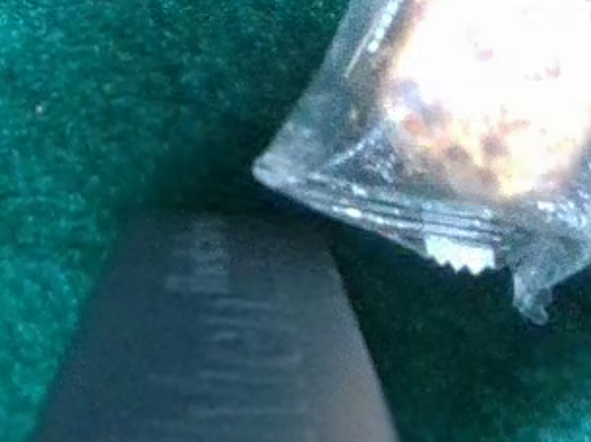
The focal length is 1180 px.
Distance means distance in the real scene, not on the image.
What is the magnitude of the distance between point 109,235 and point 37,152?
18mm

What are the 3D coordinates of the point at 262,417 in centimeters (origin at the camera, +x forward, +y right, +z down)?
(10.5, -0.3, 1.8)

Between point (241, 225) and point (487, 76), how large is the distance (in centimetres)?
4.6

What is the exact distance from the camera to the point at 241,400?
0.357ft

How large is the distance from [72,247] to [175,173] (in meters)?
0.021

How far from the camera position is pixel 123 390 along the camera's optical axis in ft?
0.354

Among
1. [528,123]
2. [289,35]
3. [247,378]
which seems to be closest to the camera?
[247,378]

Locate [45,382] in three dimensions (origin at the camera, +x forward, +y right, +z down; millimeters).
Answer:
(196, -42, 27)

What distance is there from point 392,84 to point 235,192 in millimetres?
38

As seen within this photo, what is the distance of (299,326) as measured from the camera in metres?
0.134

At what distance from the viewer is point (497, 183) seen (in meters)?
0.166

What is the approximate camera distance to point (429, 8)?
0.529ft

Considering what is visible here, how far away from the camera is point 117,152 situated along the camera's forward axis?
187 millimetres

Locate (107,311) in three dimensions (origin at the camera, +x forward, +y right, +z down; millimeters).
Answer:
(133, -21, 10)

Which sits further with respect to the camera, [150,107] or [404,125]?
[150,107]

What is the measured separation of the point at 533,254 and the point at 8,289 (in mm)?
84

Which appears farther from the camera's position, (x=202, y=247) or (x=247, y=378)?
(x=202, y=247)

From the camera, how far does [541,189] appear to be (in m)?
0.166

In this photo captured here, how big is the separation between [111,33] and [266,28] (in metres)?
0.024

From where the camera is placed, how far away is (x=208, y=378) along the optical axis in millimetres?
114

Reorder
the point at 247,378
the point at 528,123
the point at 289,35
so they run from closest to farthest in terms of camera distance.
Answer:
the point at 247,378
the point at 528,123
the point at 289,35

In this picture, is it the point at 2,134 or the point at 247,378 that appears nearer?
the point at 247,378

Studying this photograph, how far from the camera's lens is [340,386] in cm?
11.6
